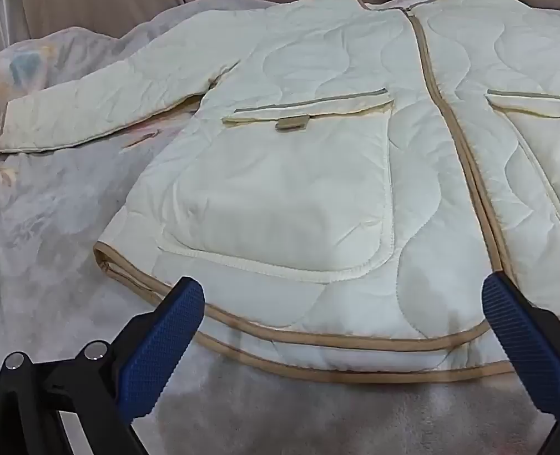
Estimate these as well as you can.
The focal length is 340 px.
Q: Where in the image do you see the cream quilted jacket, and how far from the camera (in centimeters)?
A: (342, 149), 20.8cm
